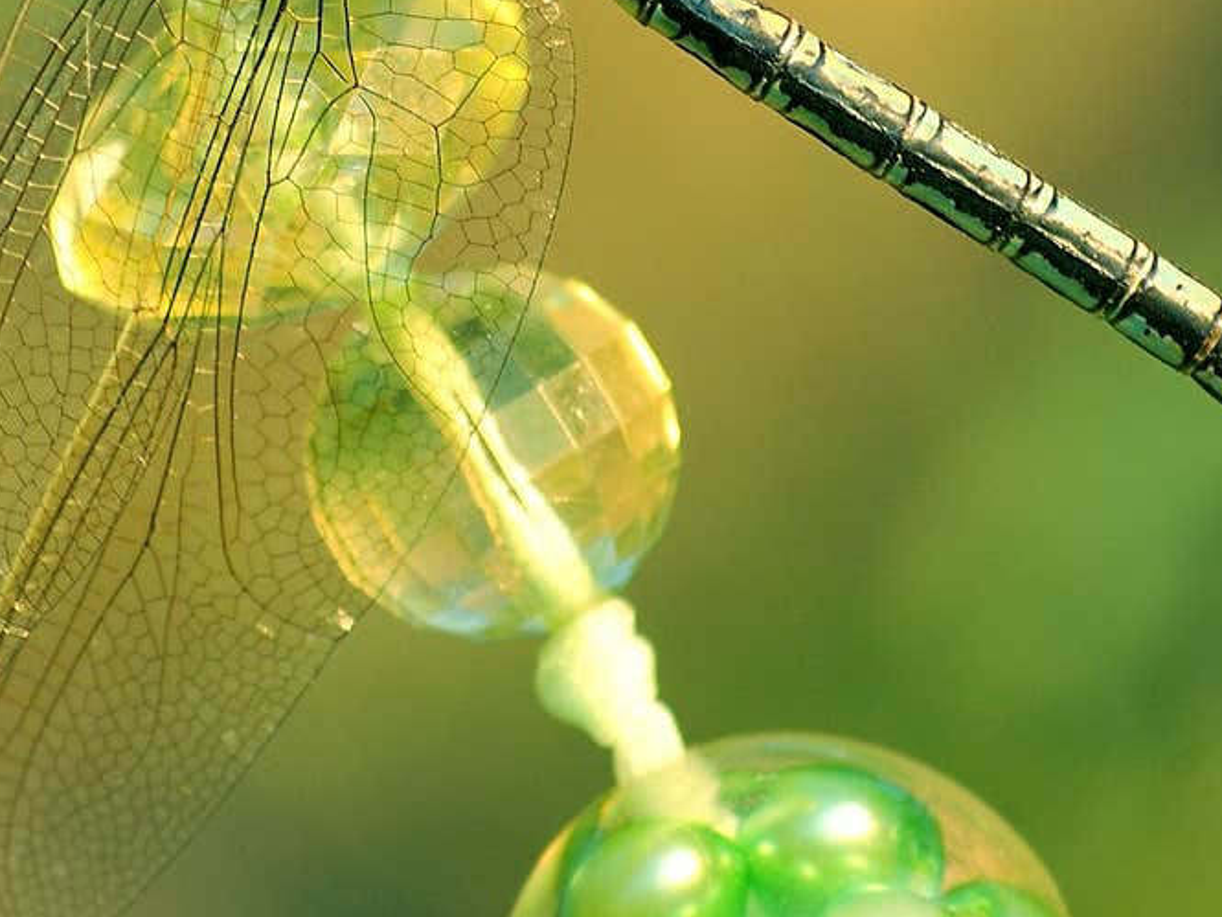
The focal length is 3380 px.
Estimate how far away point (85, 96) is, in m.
0.14
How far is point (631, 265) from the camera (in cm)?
18.6
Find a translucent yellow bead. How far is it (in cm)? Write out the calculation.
Pixel: (517, 454)
Edges: (333, 552), (660, 366)
Size in the image = √((660 - 333)² + (552 - 366)²) = 376 px
True size ≈ 1.6 cm
Distance from the camera = focal length × true size / size in the image = 3380 × 1.6 / 376 = 14.4 cm
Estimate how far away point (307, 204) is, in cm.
14.3
